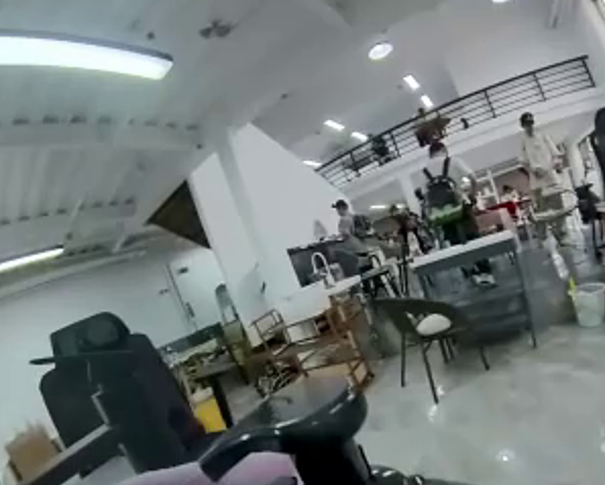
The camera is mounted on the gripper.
<question>What is the depth value of the surface at 210,210? Tell me briefly.</question>
<answer>About 404 centimetres.</answer>
<question>What distance separates the surface at 190,231 from the camera? Tell me briefly.</question>
<answer>Roughly 534 centimetres.</answer>
<question>Can you tell how far the surface at 392,339 is from the camera? Tell me briefly.</question>
<answer>Estimated at 265 centimetres.</answer>
<question>Could you work out the distance between the surface at 210,210 and the surface at 190,231? Tell me briefly.</question>
<answer>Just about 150 centimetres.</answer>
